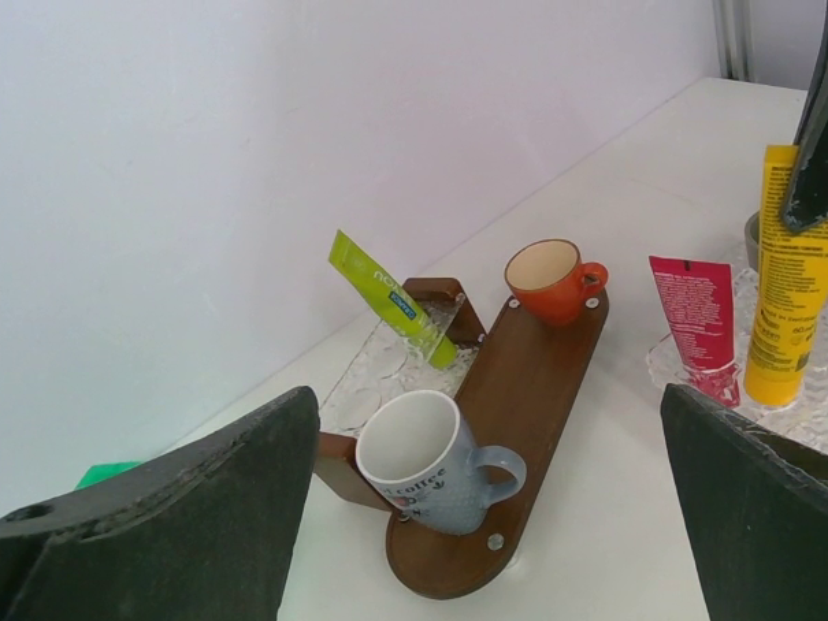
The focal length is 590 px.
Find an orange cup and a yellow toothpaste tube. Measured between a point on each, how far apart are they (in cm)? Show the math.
Orange cup: pixel (552, 281), depth ~ 49.2 cm
Yellow toothpaste tube: pixel (398, 311), depth ~ 49.1 cm
Gap in the image plane ~ 13.0 cm
Depth gap = 49.2 - 49.1 = 0.1 cm
Distance = sqrt(gap in the image plane**2 + depth gap**2) = sqrt(13.0**2 + 0.1**2) = 13.0 cm
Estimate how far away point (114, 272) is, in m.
0.528
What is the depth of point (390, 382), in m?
0.472
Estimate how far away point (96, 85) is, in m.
0.465
